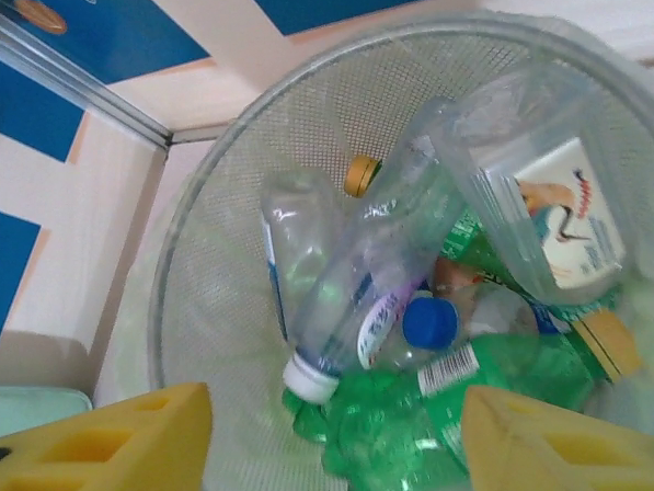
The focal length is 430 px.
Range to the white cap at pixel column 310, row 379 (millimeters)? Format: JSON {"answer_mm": 243}
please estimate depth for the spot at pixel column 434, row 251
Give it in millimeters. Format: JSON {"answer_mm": 242}
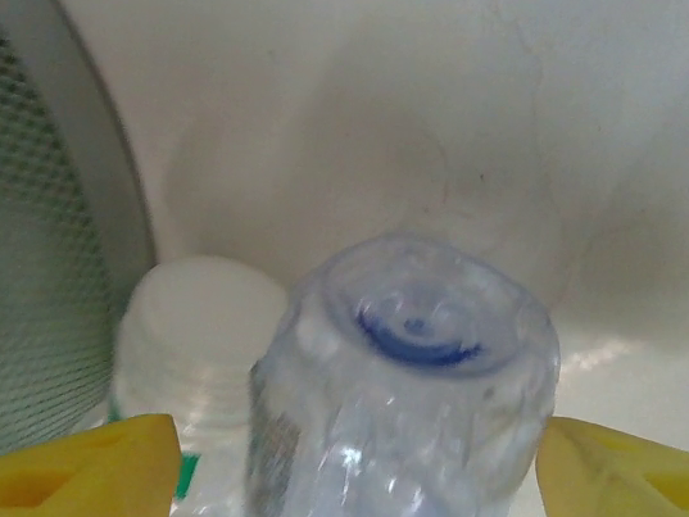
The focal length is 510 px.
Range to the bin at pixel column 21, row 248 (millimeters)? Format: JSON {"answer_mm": 104}
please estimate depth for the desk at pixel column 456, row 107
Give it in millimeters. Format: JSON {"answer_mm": 92}
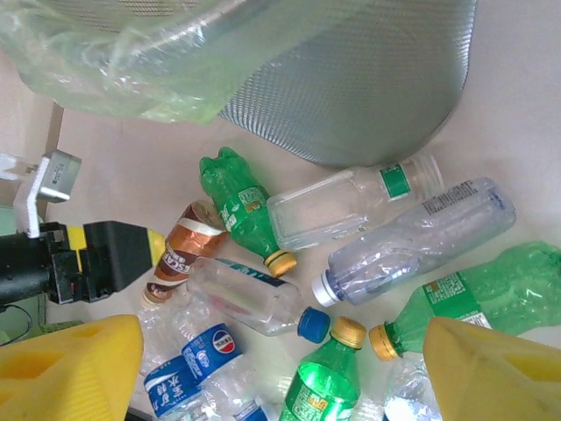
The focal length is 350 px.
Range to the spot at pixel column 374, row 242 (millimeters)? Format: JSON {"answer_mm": 307}
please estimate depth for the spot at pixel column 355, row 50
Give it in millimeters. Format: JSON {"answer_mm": 156}
